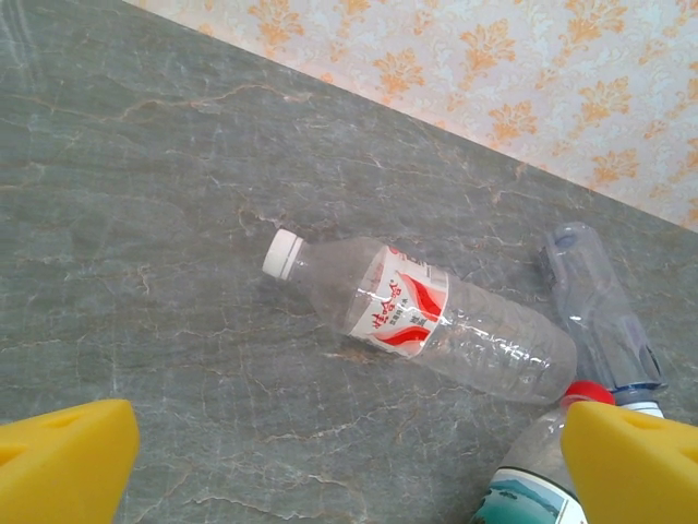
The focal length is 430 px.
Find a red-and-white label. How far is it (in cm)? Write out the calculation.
Location: (398, 322)
Edges: (385, 350), (420, 261)
Span in pixels = sqrt((420 - 385)**2 + (350 - 261)**2) = 96 px
Physical span ~ 6.4 cm
Depth = focal length * physical span / span in pixels = 430 * 6.4 / 96 = 28.7 cm
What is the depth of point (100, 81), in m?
0.373
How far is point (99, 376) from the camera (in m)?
0.248
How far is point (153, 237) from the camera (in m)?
0.308
